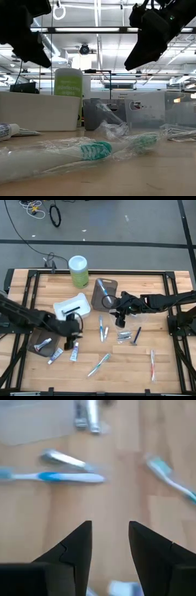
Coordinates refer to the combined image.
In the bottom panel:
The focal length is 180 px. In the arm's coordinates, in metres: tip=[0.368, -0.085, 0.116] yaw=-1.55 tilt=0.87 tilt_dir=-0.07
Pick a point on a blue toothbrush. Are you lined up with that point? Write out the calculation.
Blue toothbrush: at (48, 476)
Spot straight below the gripper: (95, 562)
Gap right in the picture ≈ -0.066 m
Gap up in the picture ≈ 0.105 m
Picture right, in the arm's axes = (cos(yaw), sin(yaw)) = (cos(-1.55), sin(-1.55)) = (0.021, -1.000)
Picture up, in the arm's axes = (-sin(yaw), cos(yaw)) = (1.000, 0.021)
Move = gap right × picture right + gap up × picture up = -0.066 × (0.021, -1.000) + 0.105 × (1.000, 0.021) = (0.104, 0.068) m
Target = tip + move = (0.368, -0.085) + (0.104, 0.068) = (0.472, -0.017) m
Distance to move = √(0.104² + 0.068²) = 0.124 m
Lined up (within 0.02 m)? 0.124 ≥ 0.02, so no
